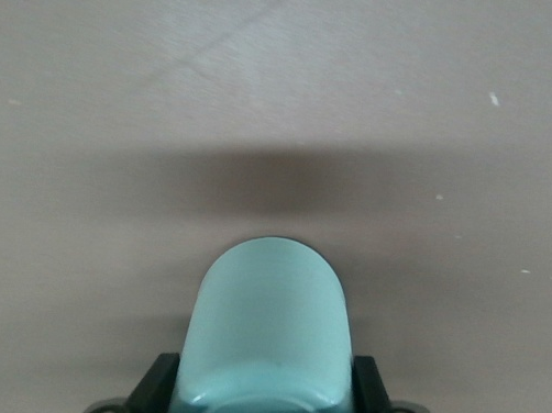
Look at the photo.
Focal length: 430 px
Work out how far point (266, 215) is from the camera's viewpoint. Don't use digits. Nineteen centimetres
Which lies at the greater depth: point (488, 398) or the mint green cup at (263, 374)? Point (488, 398)
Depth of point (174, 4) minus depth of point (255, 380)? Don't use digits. Five centimetres
